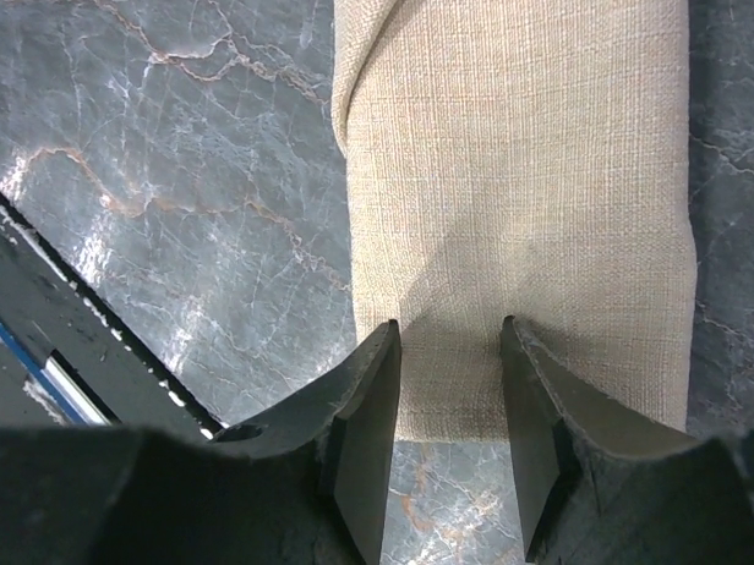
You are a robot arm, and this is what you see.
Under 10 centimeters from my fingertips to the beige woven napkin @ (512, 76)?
yes
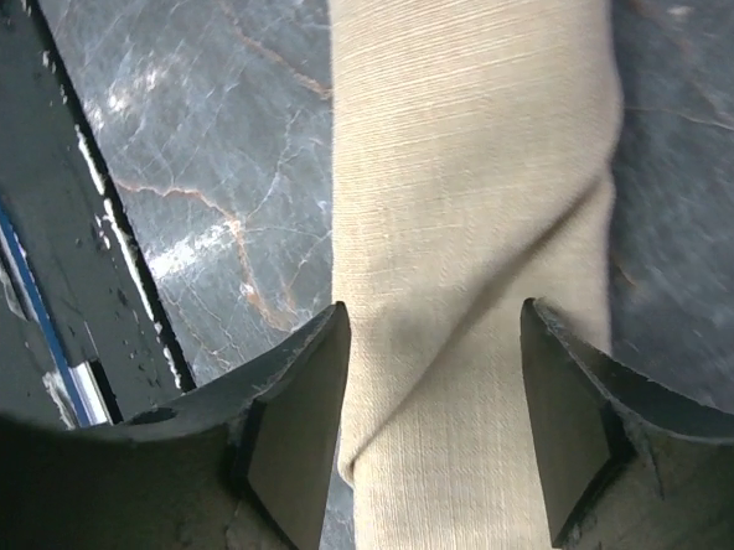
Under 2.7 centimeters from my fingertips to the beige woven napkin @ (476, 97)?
no
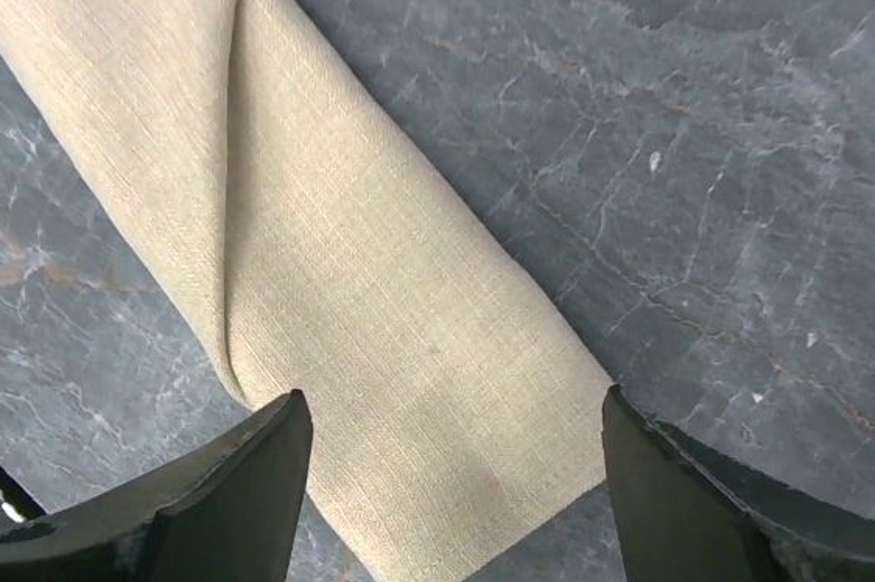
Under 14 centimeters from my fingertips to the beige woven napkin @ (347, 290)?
yes
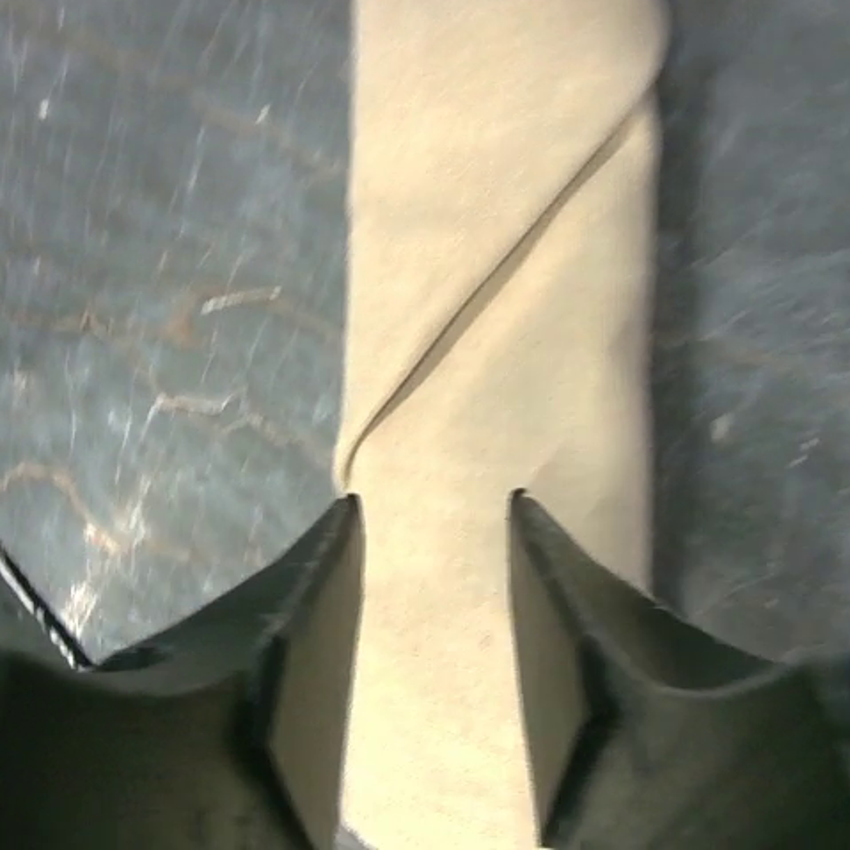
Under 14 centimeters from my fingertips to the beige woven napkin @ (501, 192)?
yes
